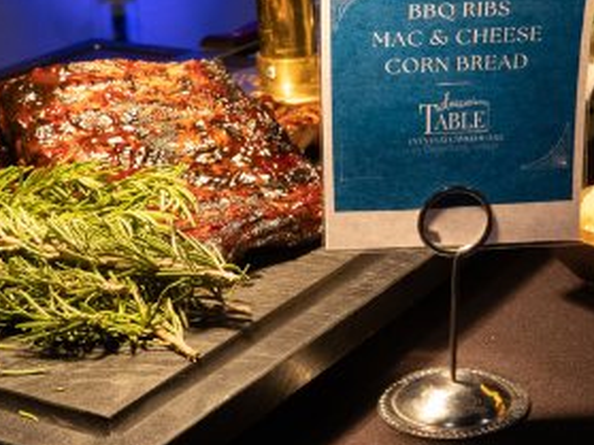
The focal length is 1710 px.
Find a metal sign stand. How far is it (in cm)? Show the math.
Pixel: (454, 384)
Opposite edges: (452, 437), (456, 188)
Apparent span = √((456 − 452)² + (437 − 188)²) = 249 px
True span ≈ 12.6 cm
Depth = focal length × true span / apparent span = 1710 × 12.6 / 249 = 86.5 cm
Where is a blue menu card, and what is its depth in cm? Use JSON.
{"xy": [452, 99], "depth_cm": 81.7}
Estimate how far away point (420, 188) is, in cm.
82.3
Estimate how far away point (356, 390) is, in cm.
88.5
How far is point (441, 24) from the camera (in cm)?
80.9
